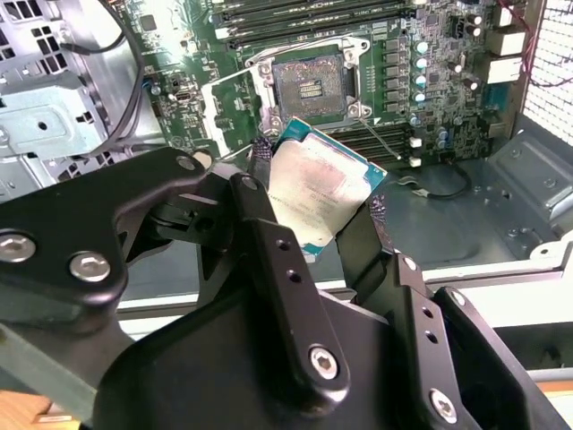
Query: Find the real distance, not the image one, between the surface at (452, 373) and the surface at (200, 326). (in mm) Roughly is fine. Tell me briefly.
Result: Approximately 55 millimeters.
Query: Give me the range from the camera to the surface at (45, 125). (in mm) Roughly is fine. Tell me briefly.
Result: Estimated at 246 millimeters.
Query: please estimate depth for the surface at (100, 124)
(in mm) Roughly is fine. Tell me briefly.
Result: 255 millimeters or so.
Query: Please report the distance between the lens and the surface at (346, 258). (in mm) Roughly is fine. Tell me briefly.
Result: 146 millimeters or so.
Query: How far is it from the surface at (346, 258) over to the surface at (121, 149)? (in mm) Roughly is fine. Tell me briefly.
Result: Just about 297 millimeters.
Query: distance camera the surface at (525, 113)
(in mm) Roughly is fine. Tell me briefly.
Result: Somewhere near 273 millimeters.
Query: Compared with the surface at (452, 373), is the surface at (121, 149) farther from the camera? (Y/N)
Result: Y
Query: What's the camera depth reading for the surface at (200, 326)? (in mm) Roughly is fine. Tell me briefly.
Result: Around 65 millimeters.
